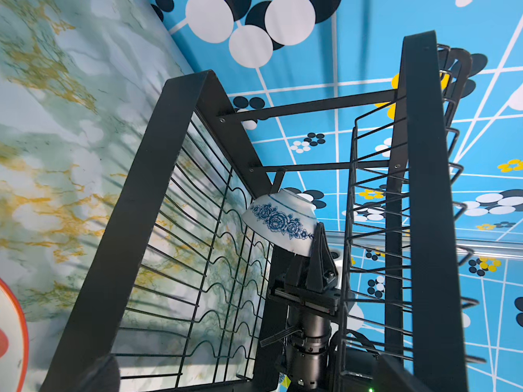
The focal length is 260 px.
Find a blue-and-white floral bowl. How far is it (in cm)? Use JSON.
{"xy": [279, 216], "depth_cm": 33.6}
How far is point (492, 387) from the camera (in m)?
0.645
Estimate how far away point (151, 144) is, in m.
0.236
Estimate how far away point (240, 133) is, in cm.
33.6
